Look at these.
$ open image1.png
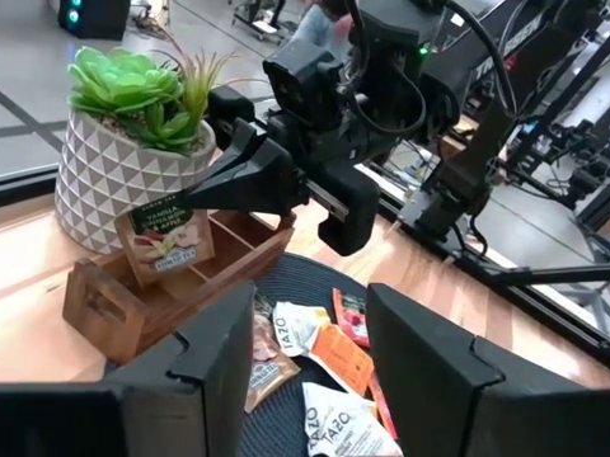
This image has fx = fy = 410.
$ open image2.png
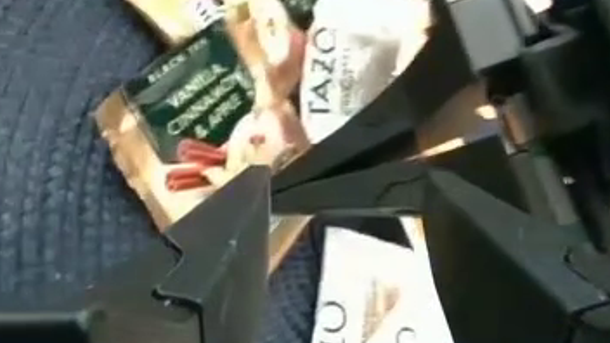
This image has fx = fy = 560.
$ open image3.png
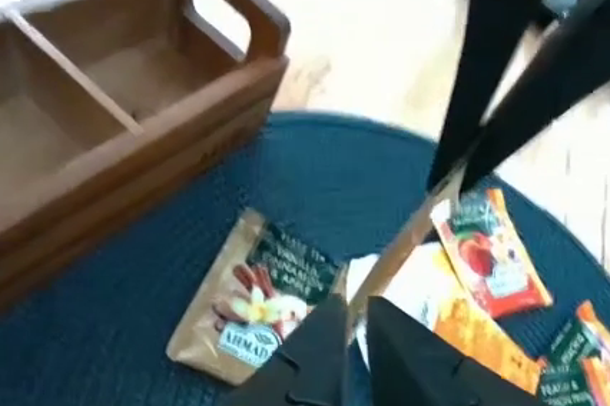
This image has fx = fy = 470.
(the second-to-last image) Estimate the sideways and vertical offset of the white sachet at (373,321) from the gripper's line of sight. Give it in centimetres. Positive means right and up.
[1.3, -8.5]
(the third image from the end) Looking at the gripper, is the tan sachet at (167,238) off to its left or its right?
left
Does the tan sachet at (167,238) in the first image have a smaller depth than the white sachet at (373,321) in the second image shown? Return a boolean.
False
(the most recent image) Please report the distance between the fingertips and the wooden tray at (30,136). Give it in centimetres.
16.7
